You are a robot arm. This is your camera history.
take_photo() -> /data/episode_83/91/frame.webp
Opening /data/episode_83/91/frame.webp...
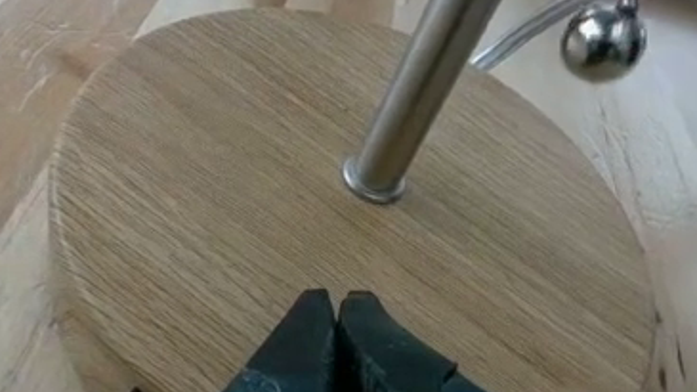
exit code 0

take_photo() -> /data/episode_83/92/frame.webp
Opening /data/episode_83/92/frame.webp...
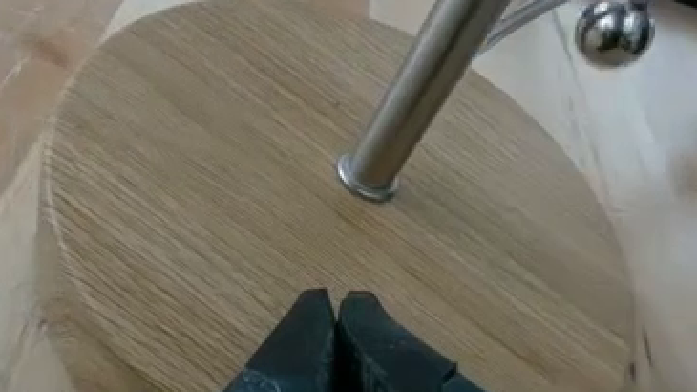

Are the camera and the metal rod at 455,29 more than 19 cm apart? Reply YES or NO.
NO.
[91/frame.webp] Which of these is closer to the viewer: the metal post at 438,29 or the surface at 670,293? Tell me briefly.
That's the metal post at 438,29.
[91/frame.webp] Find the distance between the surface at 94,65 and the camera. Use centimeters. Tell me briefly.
It's roughly 17.2 cm from the lens.
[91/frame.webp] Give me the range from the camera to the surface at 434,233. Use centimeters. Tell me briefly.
13.9 cm, roughly.
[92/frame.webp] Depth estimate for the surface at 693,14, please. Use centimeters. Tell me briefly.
Depth: 35.0 cm.
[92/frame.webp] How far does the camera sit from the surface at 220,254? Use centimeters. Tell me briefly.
12.4 cm.
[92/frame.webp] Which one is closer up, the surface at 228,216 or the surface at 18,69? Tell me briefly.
The nearer one is the surface at 228,216.
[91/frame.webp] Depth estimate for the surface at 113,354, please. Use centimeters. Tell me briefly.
Its depth is about 10.6 cm.
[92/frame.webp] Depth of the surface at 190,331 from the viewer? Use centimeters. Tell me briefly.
Somewhere near 11.2 cm.
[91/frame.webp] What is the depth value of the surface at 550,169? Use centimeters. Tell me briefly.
The surface at 550,169 sits about 16.6 cm away.
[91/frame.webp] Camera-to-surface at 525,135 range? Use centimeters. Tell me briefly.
Roughly 17.2 cm.
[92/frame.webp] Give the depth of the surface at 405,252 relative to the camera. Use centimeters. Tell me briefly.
I'd estimate 13.7 cm.
